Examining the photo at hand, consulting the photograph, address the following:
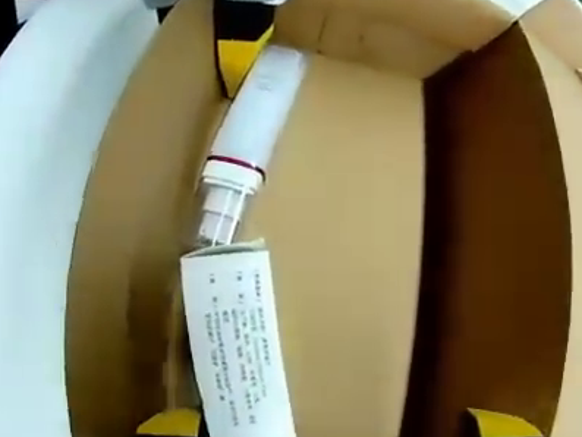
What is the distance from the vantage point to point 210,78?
5.82 inches

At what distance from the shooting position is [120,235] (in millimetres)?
90

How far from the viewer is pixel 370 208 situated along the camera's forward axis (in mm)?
171

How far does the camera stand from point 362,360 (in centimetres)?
14.9

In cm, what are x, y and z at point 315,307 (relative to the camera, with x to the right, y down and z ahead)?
(1.3, 4.6, 15.4)

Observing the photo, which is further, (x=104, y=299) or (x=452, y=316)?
(x=452, y=316)

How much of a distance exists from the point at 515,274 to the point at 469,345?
1.71 inches

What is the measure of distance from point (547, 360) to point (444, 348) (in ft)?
0.23

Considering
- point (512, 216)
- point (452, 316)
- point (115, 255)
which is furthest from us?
point (452, 316)

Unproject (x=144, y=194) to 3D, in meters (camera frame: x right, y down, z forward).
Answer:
(-0.053, -0.011, 0.104)

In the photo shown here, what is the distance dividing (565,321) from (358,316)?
10.4 centimetres

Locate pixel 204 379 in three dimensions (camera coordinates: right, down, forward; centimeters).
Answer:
(-2.7, 4.6, 8.0)

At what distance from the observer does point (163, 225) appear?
0.13 metres

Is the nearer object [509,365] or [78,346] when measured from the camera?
[78,346]

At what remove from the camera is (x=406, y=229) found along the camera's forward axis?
171 millimetres

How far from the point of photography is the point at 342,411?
0.461ft

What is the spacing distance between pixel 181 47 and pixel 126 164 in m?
0.05

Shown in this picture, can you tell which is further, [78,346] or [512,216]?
[512,216]

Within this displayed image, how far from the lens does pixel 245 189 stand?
137 millimetres

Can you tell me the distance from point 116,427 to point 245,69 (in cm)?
17.1

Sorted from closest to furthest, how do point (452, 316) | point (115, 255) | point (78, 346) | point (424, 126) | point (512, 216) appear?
point (78, 346)
point (115, 255)
point (512, 216)
point (452, 316)
point (424, 126)

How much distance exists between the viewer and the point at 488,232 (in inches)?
5.13

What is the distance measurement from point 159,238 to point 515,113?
0.18 meters
